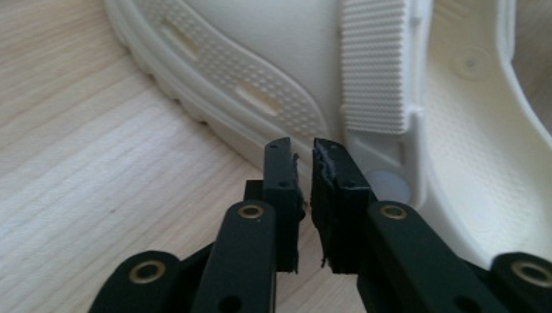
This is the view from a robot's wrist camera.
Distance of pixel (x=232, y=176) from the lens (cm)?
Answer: About 14.1 cm.
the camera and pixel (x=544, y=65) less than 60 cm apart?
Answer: Yep.
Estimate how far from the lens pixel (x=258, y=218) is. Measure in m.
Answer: About 0.070 m.
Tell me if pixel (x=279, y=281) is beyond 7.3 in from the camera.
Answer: Nope.
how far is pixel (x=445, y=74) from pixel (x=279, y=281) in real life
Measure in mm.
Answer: About 124 mm.
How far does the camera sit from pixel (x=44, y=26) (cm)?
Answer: About 13.3 cm.
